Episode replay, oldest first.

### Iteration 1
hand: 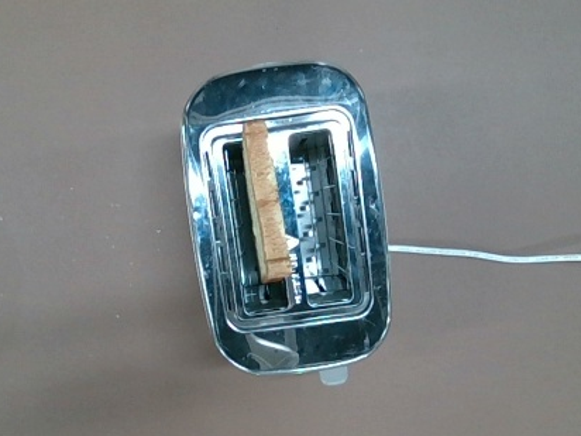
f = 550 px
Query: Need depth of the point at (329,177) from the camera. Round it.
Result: Roughly 48 centimeters

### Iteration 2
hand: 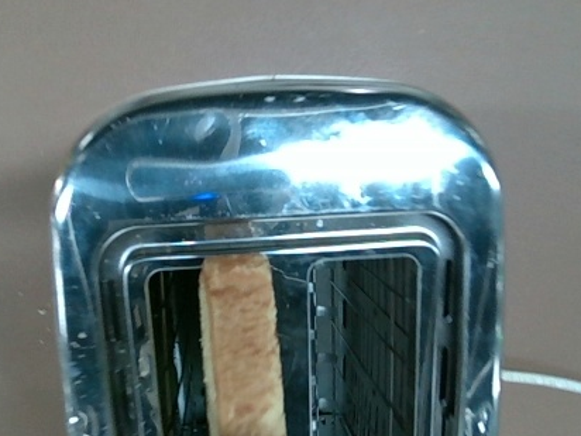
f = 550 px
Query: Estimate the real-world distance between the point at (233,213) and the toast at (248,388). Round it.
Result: Roughly 5 centimeters
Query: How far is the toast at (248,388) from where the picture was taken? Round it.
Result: Roughly 15 centimeters
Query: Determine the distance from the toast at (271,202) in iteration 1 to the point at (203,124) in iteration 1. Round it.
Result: Roughly 9 centimeters
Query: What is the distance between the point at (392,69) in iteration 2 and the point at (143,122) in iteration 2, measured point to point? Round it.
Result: Roughly 22 centimeters
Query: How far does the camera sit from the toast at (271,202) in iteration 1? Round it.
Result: Roughly 40 centimeters
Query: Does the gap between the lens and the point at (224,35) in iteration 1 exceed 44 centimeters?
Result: Yes
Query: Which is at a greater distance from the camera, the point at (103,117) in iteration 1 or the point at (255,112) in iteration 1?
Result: The point at (103,117) in iteration 1
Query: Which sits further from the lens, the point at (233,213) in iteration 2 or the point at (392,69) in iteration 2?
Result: The point at (392,69) in iteration 2
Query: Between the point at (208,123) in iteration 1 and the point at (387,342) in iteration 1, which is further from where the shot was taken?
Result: The point at (387,342) in iteration 1
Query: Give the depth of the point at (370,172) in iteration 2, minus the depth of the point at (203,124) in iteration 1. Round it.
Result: -26 centimeters
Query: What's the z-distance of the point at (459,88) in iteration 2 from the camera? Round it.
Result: Roughly 36 centimeters
